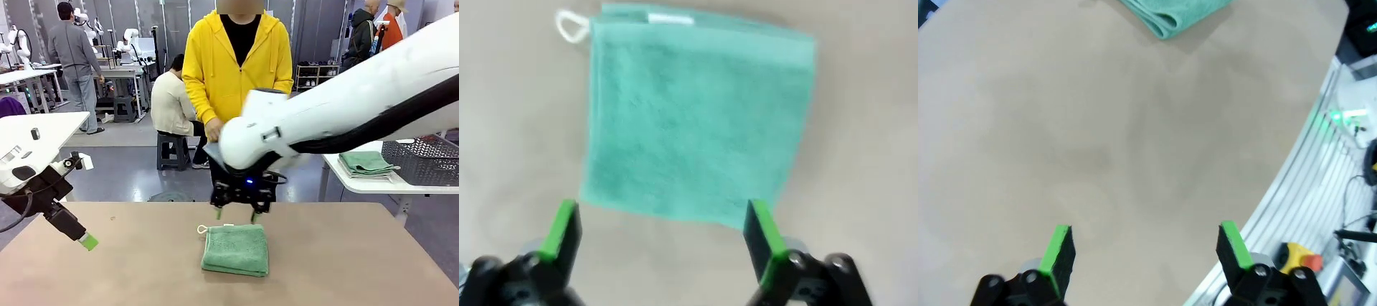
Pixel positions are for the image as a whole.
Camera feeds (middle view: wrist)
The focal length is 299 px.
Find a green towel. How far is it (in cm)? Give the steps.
Location: (696, 123)
Edge pixels: (588, 100), (802, 131)
Span in the image = sqrt((802 - 588)**2 + (131 - 100)**2) = 216 px
Real span ~ 18.7 cm
Distance = focal length * real span / span in the image = 299 * 18.7 / 216 = 25.9 cm
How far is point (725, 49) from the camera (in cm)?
21.6
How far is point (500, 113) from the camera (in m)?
0.298
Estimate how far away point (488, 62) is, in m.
0.281
